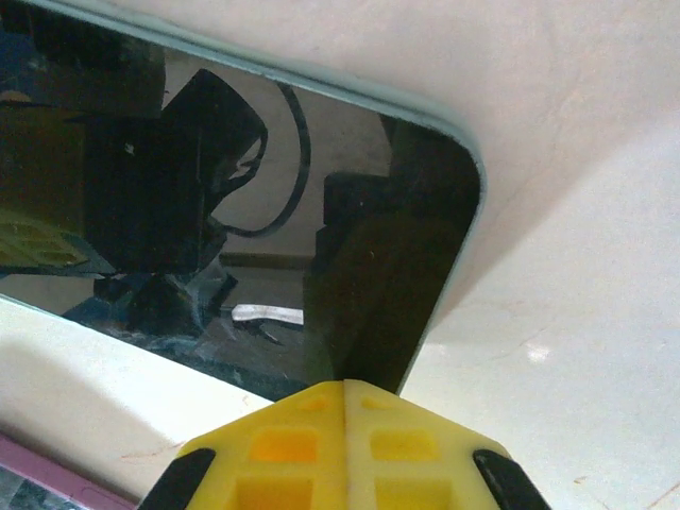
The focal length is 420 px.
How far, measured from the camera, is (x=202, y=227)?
0.10 m

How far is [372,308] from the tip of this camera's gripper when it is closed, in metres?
0.02

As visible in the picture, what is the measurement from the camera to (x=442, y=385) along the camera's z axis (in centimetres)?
10.7

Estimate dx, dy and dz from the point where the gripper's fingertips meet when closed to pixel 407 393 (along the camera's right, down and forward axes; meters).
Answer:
(0.017, 0.003, 0.016)

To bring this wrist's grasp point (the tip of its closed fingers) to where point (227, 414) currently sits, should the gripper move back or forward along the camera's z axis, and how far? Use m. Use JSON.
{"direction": "forward", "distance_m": 0.029}

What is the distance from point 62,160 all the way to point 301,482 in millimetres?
87

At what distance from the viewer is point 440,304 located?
99 mm

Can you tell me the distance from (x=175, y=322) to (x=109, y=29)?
68 millimetres

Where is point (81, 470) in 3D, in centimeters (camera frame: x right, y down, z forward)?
(-8.9, 7.5, 14.3)

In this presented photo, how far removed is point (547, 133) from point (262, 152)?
0.188 ft

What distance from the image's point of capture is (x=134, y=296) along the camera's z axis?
106mm

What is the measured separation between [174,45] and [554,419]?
12.4 centimetres

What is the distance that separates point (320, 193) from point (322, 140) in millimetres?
11

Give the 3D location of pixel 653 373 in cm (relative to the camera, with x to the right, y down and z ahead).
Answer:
(7.4, 2.8, 9.7)

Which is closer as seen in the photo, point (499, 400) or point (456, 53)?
point (456, 53)

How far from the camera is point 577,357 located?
98 millimetres

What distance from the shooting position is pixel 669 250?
0.283 ft

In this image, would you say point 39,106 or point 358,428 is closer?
point 358,428

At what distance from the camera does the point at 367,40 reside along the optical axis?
81 millimetres

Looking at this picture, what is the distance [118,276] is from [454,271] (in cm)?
8.2

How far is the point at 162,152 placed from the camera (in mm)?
91

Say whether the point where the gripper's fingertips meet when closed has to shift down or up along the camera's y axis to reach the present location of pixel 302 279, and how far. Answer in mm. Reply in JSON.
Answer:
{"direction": "up", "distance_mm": 28}

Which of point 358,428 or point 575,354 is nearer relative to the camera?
point 358,428

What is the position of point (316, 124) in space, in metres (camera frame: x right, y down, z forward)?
(-0.004, -0.026, 0.083)

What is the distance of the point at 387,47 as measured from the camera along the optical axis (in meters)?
0.08
